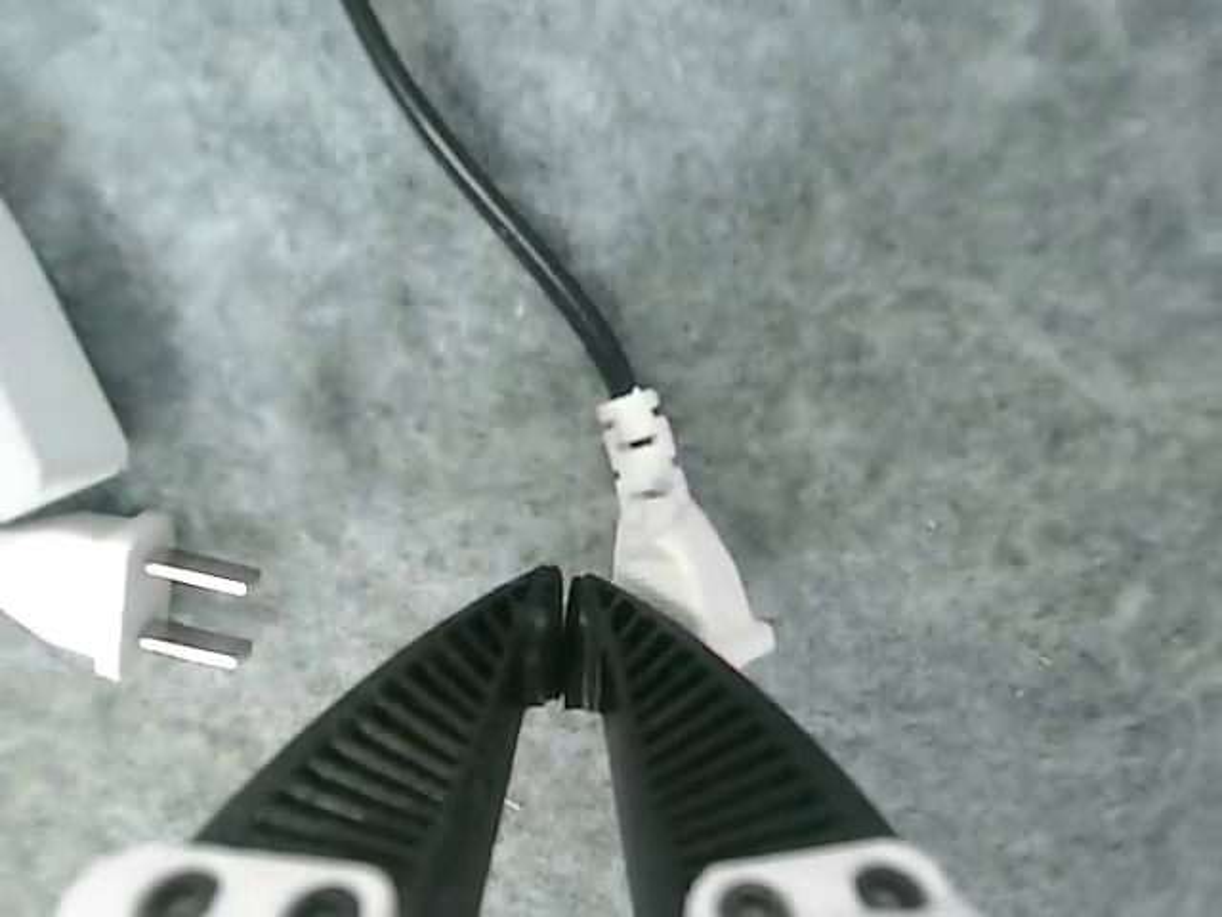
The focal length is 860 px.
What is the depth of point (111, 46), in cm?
11.1
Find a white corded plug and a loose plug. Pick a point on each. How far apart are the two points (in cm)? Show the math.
White corded plug: pixel (673, 545), depth ≈ 11.5 cm
Loose plug: pixel (88, 583), depth ≈ 12.0 cm
Difference in the image plane ≈ 8.1 cm
Depth difference = 12.0 − 11.5 = 0.5 cm
Distance = √(difference in the image plane² + depth difference²) = √(8.1² + 0.5²) = 8.1 cm
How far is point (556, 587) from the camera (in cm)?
12.3
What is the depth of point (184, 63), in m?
0.111
